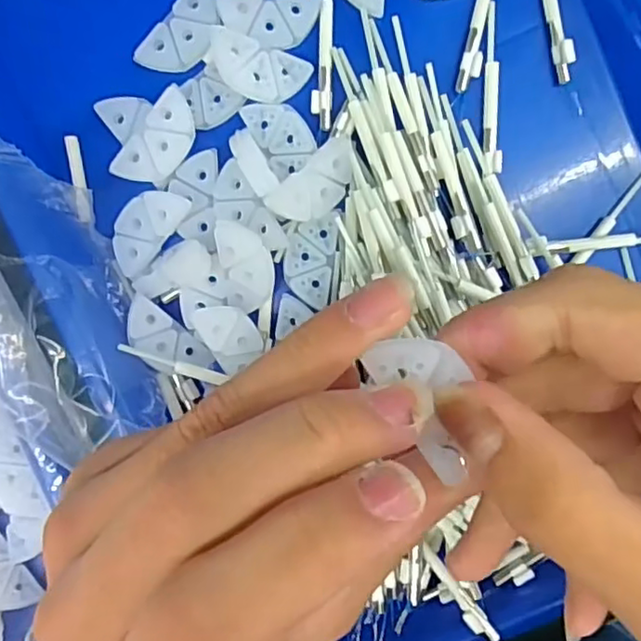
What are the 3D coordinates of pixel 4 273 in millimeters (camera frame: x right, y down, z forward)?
(-112, -17, 222)

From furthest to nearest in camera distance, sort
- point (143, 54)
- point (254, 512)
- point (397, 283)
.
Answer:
point (143, 54), point (397, 283), point (254, 512)

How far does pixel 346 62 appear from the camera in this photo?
9.46 inches

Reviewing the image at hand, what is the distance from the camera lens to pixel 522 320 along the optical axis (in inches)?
5.45

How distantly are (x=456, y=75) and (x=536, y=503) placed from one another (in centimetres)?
18.0

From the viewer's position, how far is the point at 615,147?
24.6 cm

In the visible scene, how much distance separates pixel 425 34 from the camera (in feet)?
0.80

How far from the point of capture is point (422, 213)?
23.4 cm

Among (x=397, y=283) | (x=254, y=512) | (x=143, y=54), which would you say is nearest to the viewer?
(x=254, y=512)

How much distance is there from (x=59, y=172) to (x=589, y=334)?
0.671ft

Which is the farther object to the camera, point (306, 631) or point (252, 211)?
point (252, 211)

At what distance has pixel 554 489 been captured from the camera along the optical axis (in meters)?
0.12

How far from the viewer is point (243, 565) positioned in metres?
0.10

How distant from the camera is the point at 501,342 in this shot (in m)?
0.14

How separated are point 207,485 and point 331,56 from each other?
185 mm

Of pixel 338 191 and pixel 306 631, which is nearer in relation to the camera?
pixel 306 631

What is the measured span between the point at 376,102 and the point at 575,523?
0.17 meters

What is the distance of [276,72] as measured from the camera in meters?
0.23

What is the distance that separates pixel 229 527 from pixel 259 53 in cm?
18.1

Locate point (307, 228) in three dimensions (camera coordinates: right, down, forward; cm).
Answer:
(-0.5, -3.6, 24.6)

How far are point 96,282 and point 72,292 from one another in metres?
0.01

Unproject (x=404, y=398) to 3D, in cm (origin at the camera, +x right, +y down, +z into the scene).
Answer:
(1.8, 1.6, 13.1)

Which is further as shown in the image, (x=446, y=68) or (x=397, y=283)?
(x=446, y=68)
